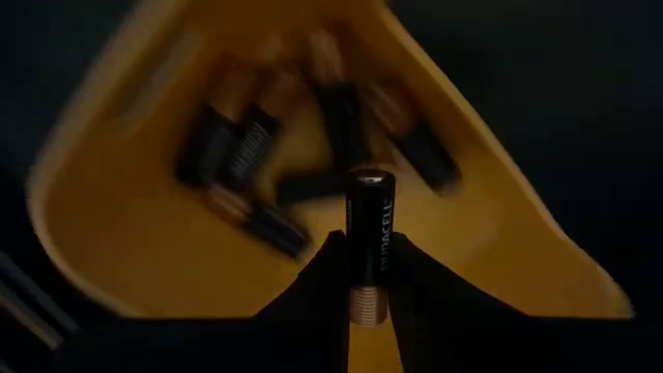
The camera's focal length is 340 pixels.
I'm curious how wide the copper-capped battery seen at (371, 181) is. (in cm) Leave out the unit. 1.0
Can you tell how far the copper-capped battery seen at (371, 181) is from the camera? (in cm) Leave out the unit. 8.2
